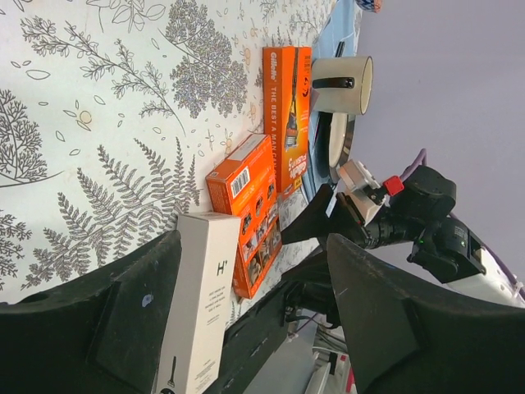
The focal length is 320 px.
Q: distance left right from fingers to the white box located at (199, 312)?
A: left: 46 mm
Q: find the forward offset of the white box from the fingertips along the tool axis
A: approximately 18 mm
